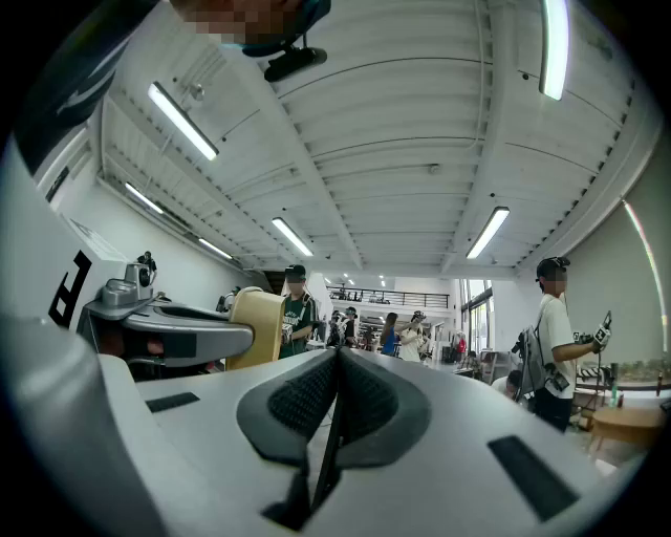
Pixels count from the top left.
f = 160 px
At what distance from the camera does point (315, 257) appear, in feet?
About 15 feet
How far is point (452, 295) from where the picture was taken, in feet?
About 16 feet
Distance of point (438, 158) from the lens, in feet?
About 5 feet
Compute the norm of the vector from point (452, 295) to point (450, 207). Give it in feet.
About 13 feet
